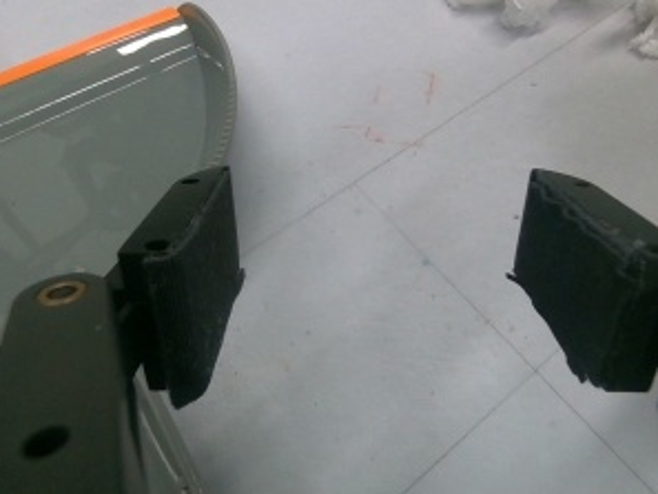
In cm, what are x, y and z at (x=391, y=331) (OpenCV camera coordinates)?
(2.1, 2.8, 15.9)

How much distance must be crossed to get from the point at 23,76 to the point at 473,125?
197mm

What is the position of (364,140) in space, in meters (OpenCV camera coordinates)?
(0.015, -0.044, 0.197)

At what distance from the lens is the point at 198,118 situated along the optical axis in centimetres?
20.5

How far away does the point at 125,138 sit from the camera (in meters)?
0.202

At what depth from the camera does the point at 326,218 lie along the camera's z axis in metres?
0.180

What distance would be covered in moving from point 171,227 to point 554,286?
0.249ft

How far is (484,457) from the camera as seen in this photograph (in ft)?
0.455

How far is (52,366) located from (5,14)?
25.7cm

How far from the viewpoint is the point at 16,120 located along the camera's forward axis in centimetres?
20.7

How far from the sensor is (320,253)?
0.569 ft

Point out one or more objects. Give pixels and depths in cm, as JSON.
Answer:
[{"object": "dustpan", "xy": [23, 182], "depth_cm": 19.4}]

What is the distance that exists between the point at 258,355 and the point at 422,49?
15.6cm

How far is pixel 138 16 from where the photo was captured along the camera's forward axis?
0.786ft

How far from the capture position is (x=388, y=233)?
176mm

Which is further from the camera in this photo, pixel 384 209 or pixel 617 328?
pixel 384 209

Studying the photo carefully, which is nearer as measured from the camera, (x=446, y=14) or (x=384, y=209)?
(x=384, y=209)

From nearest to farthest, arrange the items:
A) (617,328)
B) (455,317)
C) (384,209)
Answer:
(617,328) → (455,317) → (384,209)
